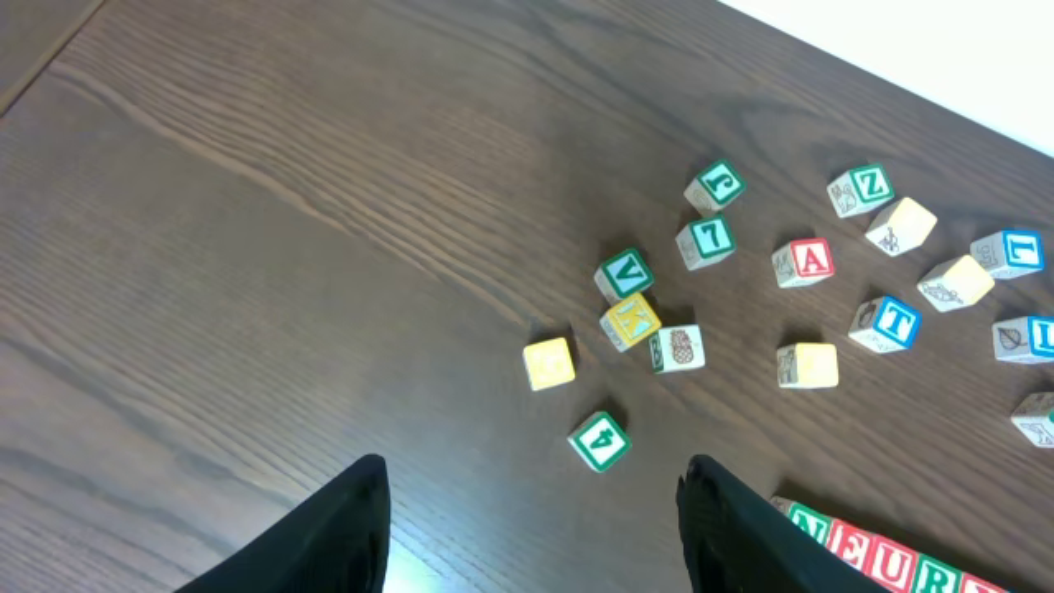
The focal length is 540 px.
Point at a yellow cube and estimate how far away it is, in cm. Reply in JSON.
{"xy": [547, 354], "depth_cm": 37.3}
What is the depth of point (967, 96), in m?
0.457
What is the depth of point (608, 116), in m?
0.452
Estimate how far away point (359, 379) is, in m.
0.392
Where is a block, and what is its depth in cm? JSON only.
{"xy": [957, 282], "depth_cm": 40.1}
